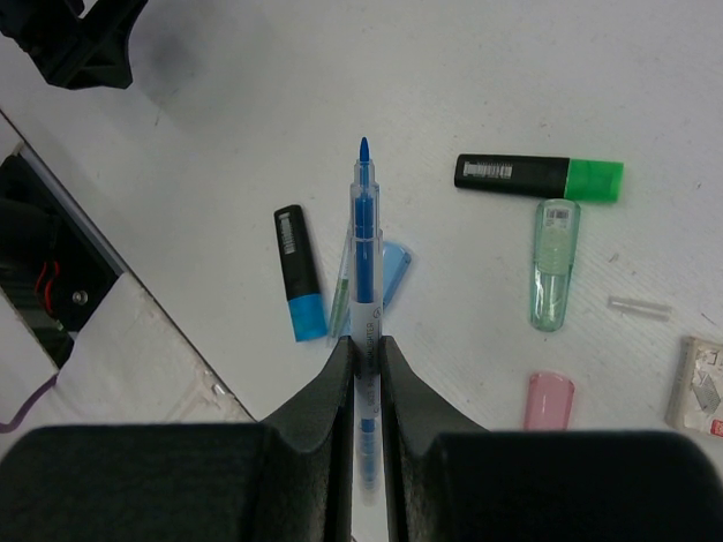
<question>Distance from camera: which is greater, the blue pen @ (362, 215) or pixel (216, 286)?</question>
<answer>It would be pixel (216, 286).</answer>
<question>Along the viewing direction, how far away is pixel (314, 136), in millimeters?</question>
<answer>367 mm or so.</answer>
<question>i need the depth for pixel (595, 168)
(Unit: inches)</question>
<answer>It's roughly 11.0 in from the lens.</answer>
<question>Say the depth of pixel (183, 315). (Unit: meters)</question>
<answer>Roughly 0.394 m.</answer>
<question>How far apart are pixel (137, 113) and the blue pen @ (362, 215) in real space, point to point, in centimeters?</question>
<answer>roughly 40.2 cm</answer>
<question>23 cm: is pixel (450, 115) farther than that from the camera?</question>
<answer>Yes</answer>
